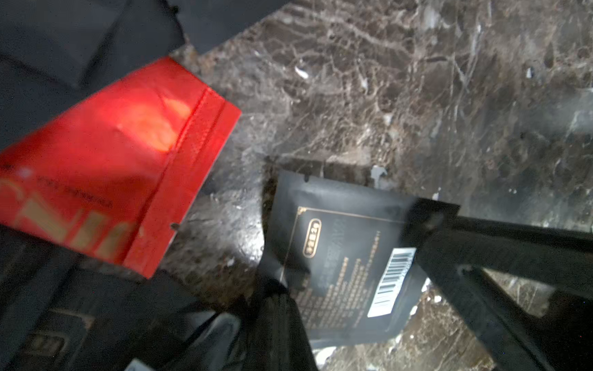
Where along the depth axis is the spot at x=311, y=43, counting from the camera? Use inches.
3.5 in
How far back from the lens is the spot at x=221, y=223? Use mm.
83 mm
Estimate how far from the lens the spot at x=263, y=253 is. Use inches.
3.6 in
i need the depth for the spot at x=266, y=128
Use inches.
3.4 in
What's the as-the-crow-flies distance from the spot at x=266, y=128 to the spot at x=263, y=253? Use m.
0.045 m
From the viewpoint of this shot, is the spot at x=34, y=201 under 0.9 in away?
no
